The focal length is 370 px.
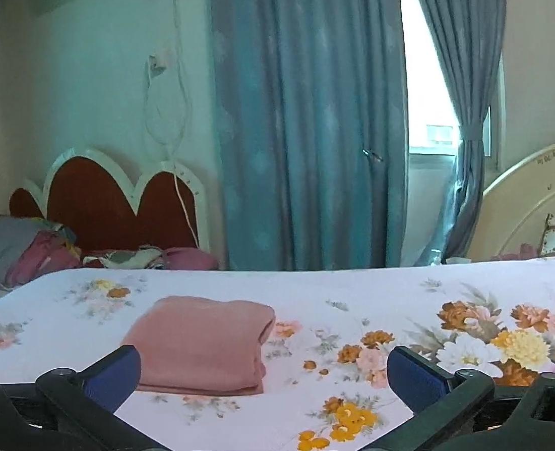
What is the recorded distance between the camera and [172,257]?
1.748m

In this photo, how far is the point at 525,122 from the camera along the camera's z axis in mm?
1513

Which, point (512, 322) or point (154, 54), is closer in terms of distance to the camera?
point (512, 322)

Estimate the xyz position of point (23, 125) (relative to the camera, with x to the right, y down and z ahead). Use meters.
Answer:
(-1.534, -0.653, 1.853)

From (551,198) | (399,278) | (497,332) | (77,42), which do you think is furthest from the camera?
(77,42)

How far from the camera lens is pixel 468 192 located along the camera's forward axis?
5.026 feet

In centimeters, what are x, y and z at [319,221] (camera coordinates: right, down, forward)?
(19.4, -2.1, 170.9)

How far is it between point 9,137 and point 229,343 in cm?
219.0

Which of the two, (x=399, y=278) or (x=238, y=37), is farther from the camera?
(x=238, y=37)

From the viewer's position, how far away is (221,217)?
1.812 meters

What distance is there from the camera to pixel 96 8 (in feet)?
5.386

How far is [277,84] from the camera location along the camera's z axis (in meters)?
1.605

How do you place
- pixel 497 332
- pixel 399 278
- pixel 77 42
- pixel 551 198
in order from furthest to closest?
pixel 77 42 → pixel 551 198 → pixel 399 278 → pixel 497 332

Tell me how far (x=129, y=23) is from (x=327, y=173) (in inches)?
50.67

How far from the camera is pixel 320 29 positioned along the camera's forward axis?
1482mm

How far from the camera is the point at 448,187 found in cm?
163.5

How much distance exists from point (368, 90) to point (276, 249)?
83.4 cm

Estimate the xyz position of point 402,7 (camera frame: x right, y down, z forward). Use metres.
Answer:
(0.592, -1.033, 1.478)

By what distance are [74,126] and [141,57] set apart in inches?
21.44

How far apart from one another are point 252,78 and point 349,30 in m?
0.490

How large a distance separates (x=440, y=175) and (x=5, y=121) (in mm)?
2527

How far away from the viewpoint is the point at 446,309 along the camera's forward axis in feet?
2.221

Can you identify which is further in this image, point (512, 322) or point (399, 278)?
point (399, 278)
